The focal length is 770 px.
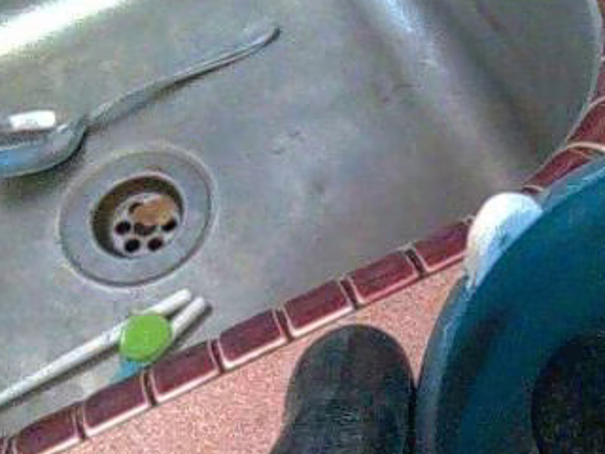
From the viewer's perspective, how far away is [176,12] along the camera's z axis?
18.95 inches

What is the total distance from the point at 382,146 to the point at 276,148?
5.9 centimetres

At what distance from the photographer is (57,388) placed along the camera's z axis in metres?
0.390

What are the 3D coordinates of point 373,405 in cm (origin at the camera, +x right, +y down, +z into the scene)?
(0.8, 1.9, 8.1)

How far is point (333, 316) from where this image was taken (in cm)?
20.6

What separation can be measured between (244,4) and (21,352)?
233 millimetres

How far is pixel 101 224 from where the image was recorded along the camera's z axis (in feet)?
1.436

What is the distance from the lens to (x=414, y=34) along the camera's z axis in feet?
1.389

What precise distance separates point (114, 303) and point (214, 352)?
0.703ft

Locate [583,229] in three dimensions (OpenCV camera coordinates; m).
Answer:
(0.041, 0.000, 0.107)

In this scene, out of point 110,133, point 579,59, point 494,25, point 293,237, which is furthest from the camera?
point 110,133

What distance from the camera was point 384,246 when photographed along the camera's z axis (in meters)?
0.387

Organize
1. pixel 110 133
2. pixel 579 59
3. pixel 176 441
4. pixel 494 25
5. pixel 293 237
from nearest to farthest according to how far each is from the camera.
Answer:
pixel 176 441 → pixel 579 59 → pixel 494 25 → pixel 293 237 → pixel 110 133

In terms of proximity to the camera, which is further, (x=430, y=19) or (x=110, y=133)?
(x=110, y=133)

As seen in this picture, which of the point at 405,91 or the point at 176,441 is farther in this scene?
the point at 405,91

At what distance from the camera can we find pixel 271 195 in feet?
1.381

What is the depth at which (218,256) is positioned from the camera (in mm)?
413

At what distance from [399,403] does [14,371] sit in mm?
357

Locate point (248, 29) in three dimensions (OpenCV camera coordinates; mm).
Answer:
(-29, -114, 469)

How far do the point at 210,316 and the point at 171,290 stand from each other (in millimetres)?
30

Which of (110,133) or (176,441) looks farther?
(110,133)

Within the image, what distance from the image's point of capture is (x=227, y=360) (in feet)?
0.678
